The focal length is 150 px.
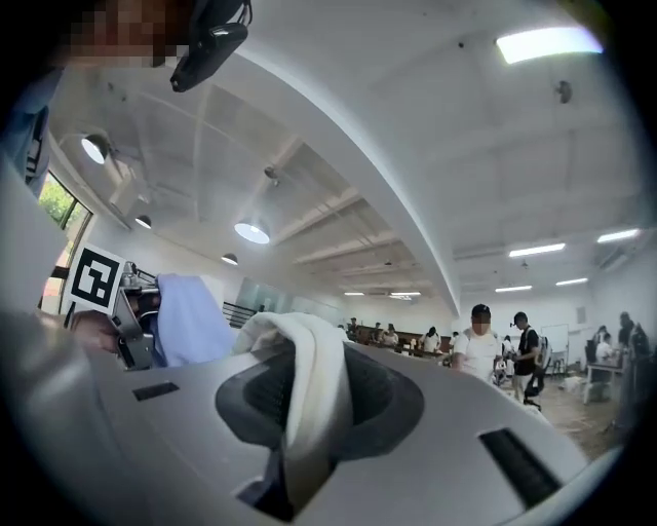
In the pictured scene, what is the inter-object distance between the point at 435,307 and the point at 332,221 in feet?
17.747

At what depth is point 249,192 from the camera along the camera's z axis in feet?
11.020

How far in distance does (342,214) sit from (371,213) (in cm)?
69.4

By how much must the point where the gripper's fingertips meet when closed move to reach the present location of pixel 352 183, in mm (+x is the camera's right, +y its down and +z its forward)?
(185, -590, 840)

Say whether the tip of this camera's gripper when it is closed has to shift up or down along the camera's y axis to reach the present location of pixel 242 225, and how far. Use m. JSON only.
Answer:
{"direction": "up", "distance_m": 0.570}

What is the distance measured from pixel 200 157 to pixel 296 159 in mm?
1950

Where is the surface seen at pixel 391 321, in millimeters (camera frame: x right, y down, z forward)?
(2853, 2408, 6223)

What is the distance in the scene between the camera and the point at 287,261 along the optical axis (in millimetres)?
6917

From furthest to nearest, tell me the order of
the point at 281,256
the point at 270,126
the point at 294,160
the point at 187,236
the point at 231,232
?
1. the point at 281,256
2. the point at 231,232
3. the point at 187,236
4. the point at 294,160
5. the point at 270,126

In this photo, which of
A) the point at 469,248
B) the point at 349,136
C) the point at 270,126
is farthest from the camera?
the point at 469,248

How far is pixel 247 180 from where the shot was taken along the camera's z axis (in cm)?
298.7

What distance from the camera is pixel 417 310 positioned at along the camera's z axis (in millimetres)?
5843

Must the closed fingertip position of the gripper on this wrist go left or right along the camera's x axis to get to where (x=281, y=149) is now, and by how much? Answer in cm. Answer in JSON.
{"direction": "left", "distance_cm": 74.8}

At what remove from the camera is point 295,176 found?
2.885 meters

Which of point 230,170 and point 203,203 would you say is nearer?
point 230,170

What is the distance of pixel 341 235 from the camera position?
4631 millimetres

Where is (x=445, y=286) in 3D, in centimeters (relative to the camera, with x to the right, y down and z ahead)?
(204.1, 35.7, 227.3)

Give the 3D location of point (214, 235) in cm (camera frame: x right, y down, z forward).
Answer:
(-401.7, -106.4, 489.0)

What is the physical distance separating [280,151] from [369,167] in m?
2.307

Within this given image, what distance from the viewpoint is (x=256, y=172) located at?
275.9 cm

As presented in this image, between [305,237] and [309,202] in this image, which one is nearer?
[309,202]

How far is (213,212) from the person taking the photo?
13.892 ft

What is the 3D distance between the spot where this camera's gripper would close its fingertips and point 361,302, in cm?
747.4

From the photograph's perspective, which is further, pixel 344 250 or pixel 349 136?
pixel 344 250

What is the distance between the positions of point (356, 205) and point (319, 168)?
3.829 feet

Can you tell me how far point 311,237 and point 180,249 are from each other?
4584 mm

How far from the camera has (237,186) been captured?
3.182 metres
